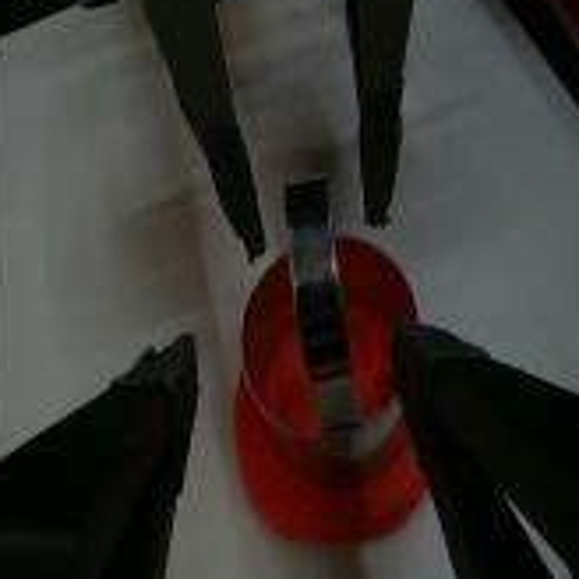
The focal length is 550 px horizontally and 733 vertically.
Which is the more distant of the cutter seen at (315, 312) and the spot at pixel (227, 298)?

the spot at pixel (227, 298)

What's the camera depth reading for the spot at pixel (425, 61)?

26.8 cm

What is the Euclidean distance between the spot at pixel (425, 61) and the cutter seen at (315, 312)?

17.0 cm

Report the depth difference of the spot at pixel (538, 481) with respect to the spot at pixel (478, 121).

-16.6 cm

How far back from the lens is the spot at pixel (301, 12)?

29.8 cm

